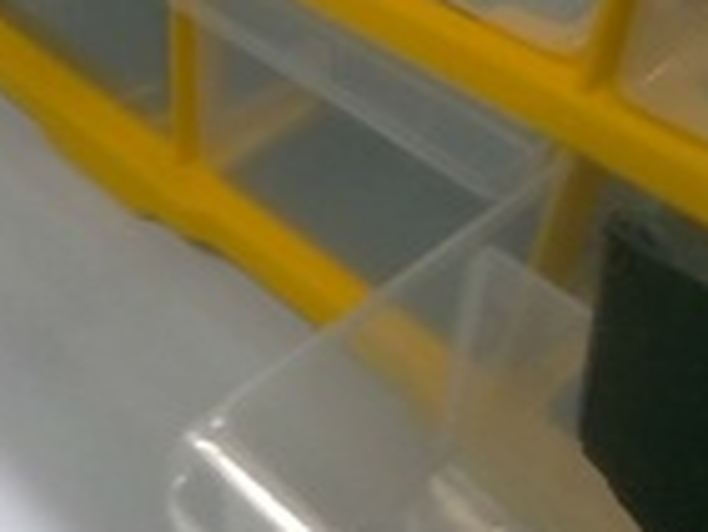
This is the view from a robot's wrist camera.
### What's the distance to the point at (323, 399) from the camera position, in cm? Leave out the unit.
20.4

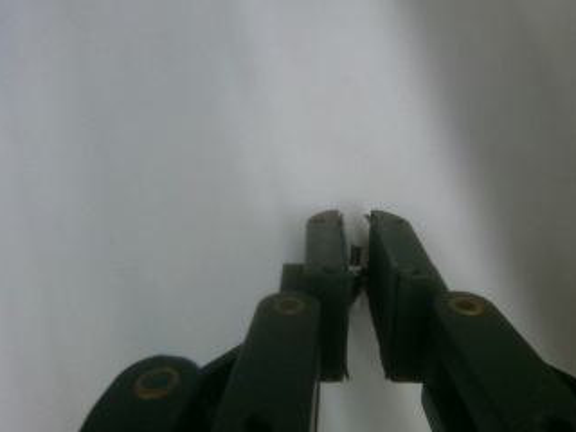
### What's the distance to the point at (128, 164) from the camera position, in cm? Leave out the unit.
12.1

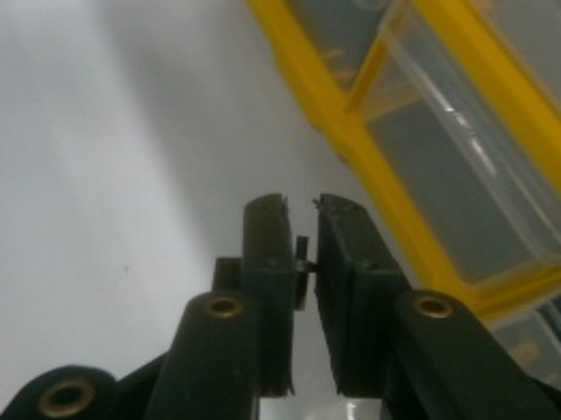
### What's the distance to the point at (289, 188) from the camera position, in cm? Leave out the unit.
26.2

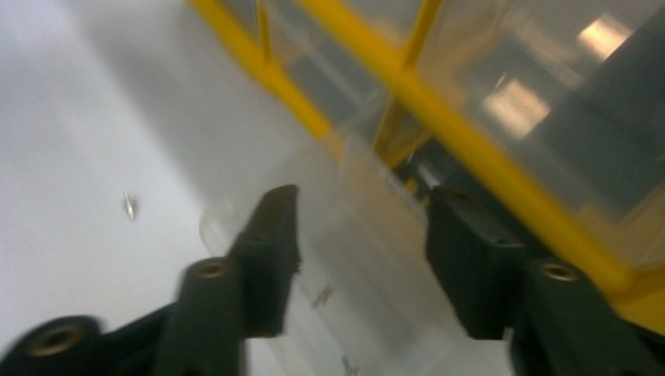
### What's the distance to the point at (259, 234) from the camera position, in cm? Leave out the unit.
7.8

